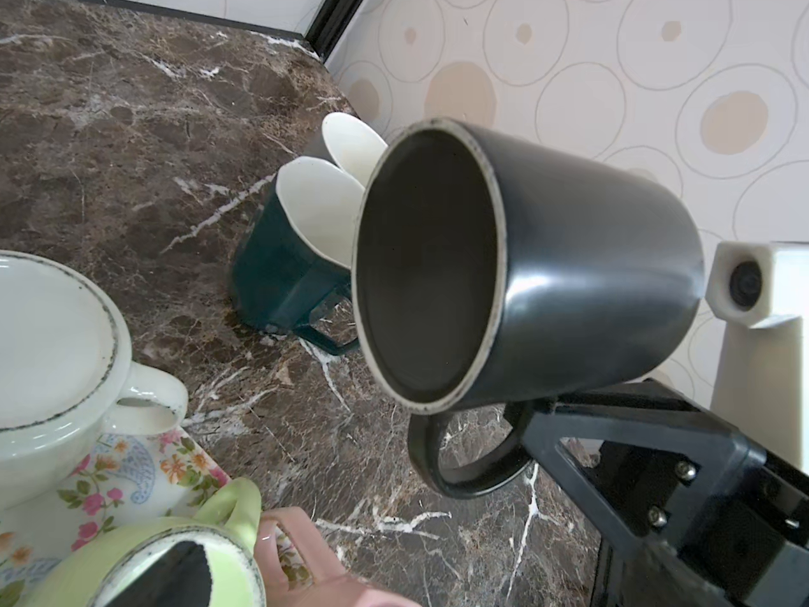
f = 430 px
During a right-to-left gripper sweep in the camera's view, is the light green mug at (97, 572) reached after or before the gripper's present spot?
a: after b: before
a
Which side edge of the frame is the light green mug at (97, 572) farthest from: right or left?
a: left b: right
b
